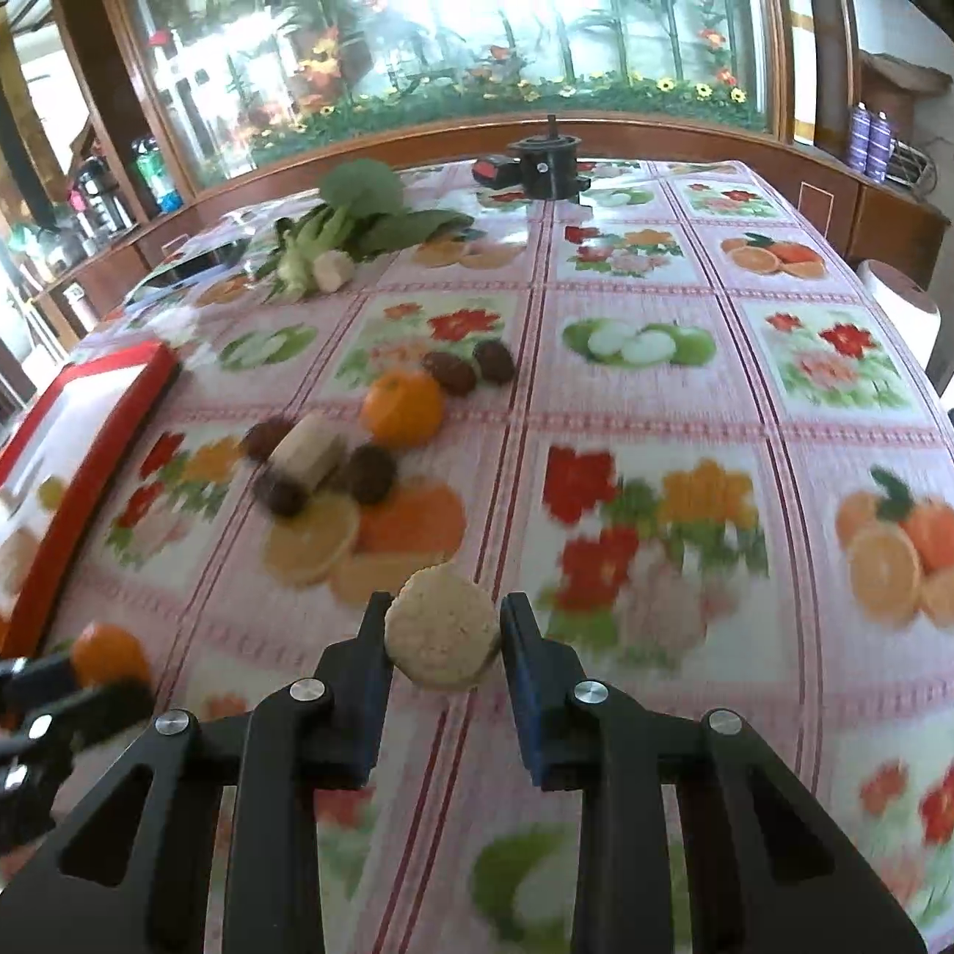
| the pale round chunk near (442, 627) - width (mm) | 28 |
